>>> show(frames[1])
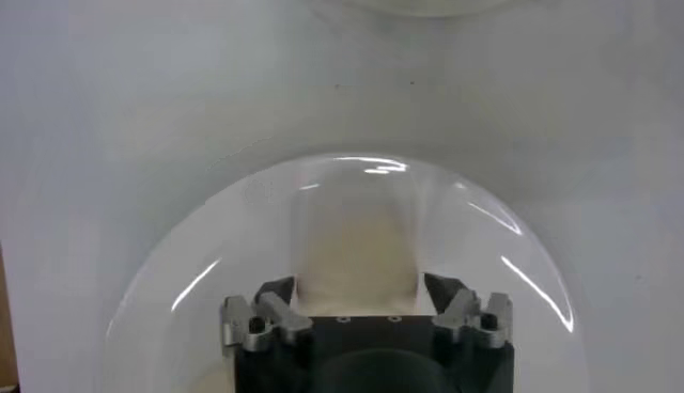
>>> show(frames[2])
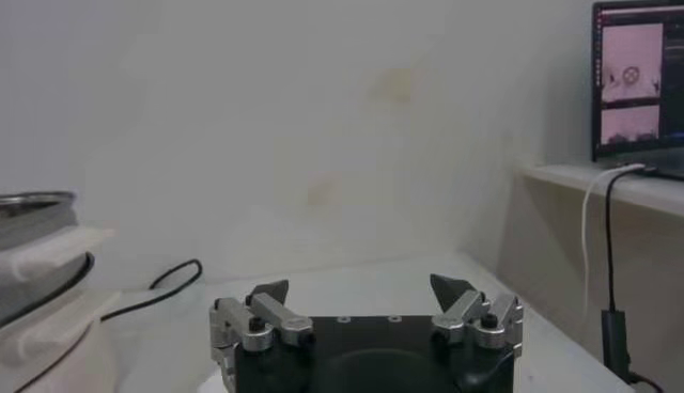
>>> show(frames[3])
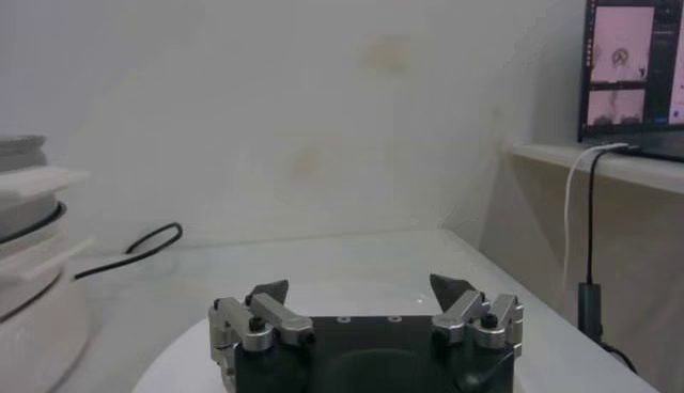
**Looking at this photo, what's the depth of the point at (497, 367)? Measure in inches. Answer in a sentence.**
In this image, the depth of the point at (497, 367) is roughly 5.2 in.

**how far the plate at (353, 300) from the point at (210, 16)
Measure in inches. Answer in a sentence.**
distance from the plate at (353, 300) to the point at (210, 16) is roughly 19.4 in

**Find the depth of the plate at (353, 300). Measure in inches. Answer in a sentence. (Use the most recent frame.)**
By my estimate, the plate at (353, 300) is 17.2 in from the camera.

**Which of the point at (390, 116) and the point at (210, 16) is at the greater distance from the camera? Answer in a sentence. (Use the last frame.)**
Of the point at (390, 116) and the point at (210, 16), the more distant from the viewpoint is the point at (390, 116).

